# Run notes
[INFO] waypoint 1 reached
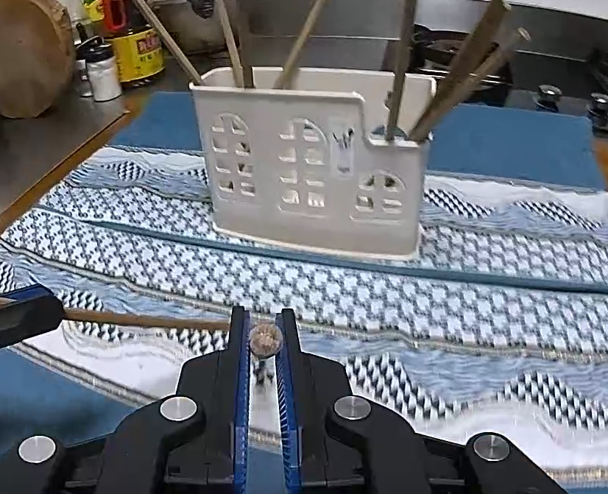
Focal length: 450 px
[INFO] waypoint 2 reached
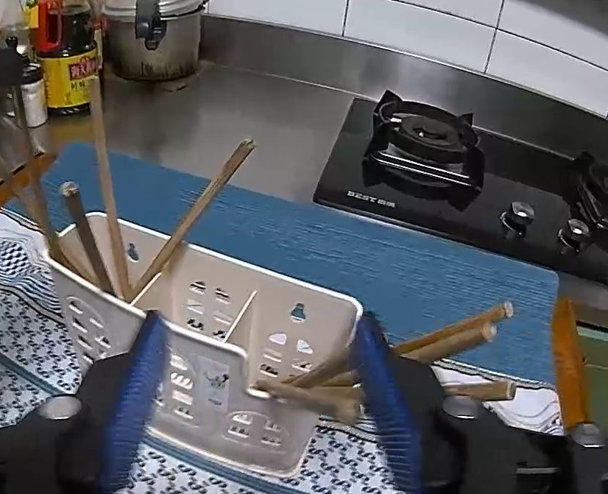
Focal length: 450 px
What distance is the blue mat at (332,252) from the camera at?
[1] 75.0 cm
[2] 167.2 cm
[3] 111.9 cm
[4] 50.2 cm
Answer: 4
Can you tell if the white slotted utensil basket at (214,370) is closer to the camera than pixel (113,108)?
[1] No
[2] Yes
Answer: 2
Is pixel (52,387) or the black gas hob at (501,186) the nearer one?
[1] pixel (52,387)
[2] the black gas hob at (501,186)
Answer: 1
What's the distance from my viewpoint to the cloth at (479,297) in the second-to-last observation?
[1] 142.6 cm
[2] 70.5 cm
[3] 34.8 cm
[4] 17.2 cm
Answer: 3
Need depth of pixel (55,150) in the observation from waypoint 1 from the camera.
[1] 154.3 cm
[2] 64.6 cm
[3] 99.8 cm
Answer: 2
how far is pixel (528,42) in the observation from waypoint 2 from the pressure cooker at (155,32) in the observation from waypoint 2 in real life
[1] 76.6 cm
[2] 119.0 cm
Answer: 1
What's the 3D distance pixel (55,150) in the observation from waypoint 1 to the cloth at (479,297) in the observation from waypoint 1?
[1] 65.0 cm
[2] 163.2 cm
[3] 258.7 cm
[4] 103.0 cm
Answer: 1
